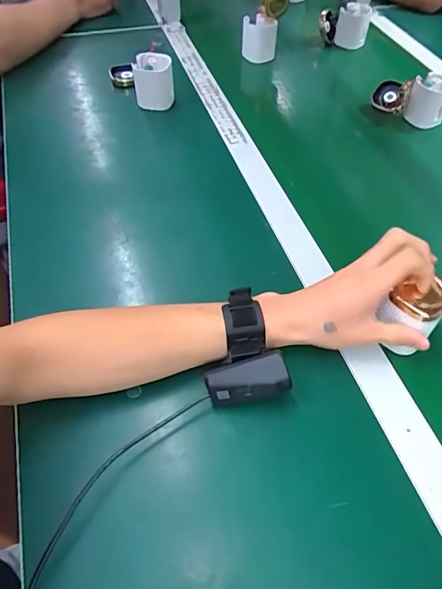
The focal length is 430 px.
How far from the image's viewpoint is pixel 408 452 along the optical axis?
36.4 centimetres

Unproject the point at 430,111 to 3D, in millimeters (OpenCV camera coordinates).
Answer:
(318, -278, 630)

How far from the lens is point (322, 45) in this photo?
0.786m

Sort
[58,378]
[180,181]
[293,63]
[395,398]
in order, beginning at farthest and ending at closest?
1. [293,63]
2. [180,181]
3. [395,398]
4. [58,378]

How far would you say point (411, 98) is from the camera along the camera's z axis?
63.2 cm

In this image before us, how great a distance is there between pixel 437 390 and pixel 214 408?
0.782ft

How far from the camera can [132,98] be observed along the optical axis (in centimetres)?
67.6

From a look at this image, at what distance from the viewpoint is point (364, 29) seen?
2.563ft

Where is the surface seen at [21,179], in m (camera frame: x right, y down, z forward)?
(-0.254, -0.147, 0.558)

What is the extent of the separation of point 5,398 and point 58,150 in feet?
1.232

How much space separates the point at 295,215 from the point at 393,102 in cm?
27.7

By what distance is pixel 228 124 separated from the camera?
635 millimetres

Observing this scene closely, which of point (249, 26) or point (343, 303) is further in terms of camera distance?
point (249, 26)

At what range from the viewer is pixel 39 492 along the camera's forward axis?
366 mm

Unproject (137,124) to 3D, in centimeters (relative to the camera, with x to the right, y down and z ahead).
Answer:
(-12.3, -25.0, 63.3)

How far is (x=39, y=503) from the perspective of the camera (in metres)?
0.361

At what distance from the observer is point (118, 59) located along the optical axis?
68.1 centimetres

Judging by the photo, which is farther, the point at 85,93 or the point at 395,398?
the point at 85,93

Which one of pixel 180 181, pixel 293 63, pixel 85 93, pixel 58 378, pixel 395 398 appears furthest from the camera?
pixel 293 63

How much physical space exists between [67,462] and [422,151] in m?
0.662

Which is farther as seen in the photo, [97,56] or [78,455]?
[97,56]

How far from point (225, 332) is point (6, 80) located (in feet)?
2.002

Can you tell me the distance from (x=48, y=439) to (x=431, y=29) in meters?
1.069
